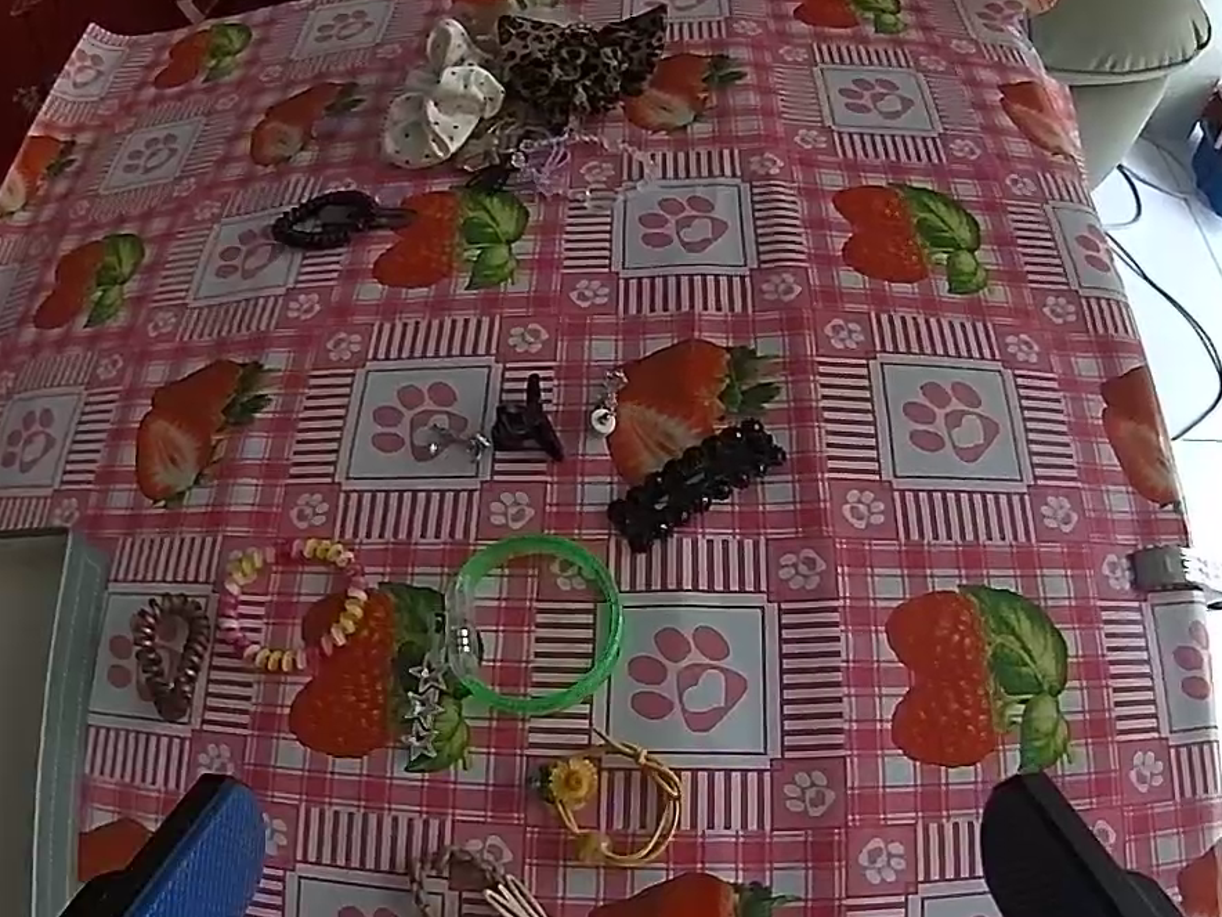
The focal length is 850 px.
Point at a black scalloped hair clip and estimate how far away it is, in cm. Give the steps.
Position in the image: (737, 455)
Edge pixels: (618, 531), (769, 436)
Size in pixels = √((769 - 618)² + (531 - 436)²) = 178 px
True size ≈ 8.1 cm
Depth = focal length × true size / size in pixels = 850 × 8.1 / 178 = 38.7 cm
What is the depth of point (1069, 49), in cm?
67.7
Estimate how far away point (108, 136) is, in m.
0.532
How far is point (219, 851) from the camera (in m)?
0.100
